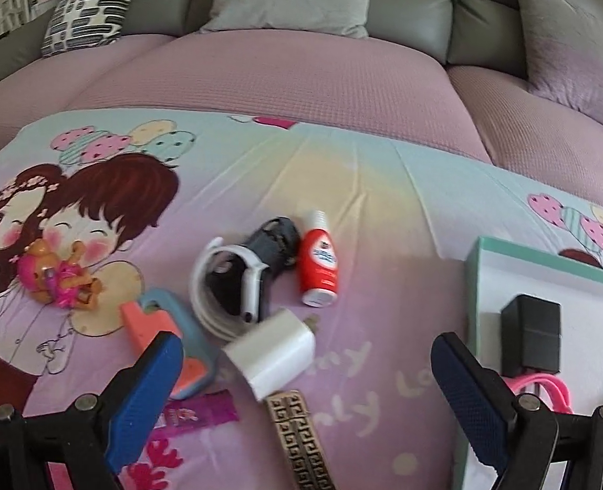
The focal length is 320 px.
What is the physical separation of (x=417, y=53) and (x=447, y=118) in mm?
397

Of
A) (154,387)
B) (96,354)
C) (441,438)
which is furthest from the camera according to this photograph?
(96,354)

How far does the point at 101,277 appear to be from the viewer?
213 millimetres

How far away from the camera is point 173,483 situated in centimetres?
13.1

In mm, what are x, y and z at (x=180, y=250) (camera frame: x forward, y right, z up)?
(230, -91, -4)

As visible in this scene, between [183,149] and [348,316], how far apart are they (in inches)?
9.19

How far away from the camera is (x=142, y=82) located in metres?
0.468

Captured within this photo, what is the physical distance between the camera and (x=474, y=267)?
0.201 meters

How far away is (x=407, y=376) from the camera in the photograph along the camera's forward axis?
0.179 metres

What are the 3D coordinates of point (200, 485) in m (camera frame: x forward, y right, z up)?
(0.133, -0.055, -0.130)

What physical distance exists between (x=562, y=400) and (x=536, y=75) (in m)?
0.765

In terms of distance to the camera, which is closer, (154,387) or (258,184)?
(154,387)

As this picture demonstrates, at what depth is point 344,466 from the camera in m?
0.146

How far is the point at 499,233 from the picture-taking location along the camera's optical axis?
0.826 ft

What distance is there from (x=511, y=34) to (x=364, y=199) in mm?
807

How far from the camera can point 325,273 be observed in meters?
0.205

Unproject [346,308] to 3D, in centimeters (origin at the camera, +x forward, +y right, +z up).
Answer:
(20.9, 3.0, -4.2)

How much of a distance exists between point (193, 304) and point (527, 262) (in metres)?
0.246

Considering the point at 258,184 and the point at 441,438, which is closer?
the point at 441,438

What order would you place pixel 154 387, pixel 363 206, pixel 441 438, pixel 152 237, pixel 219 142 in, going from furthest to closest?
pixel 219 142 > pixel 363 206 > pixel 152 237 > pixel 441 438 > pixel 154 387

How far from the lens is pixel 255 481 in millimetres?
138

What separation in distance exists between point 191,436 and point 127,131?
343 mm

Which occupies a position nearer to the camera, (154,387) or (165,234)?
(154,387)
